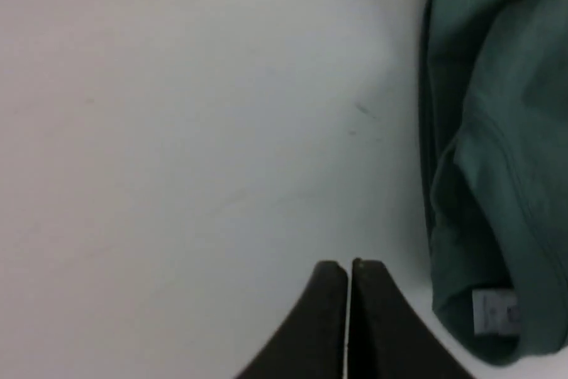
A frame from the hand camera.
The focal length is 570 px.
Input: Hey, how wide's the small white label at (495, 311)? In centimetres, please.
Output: 2.0cm, roughly.
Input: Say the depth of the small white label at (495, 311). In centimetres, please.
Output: The small white label at (495, 311) sits about 26.1cm away.
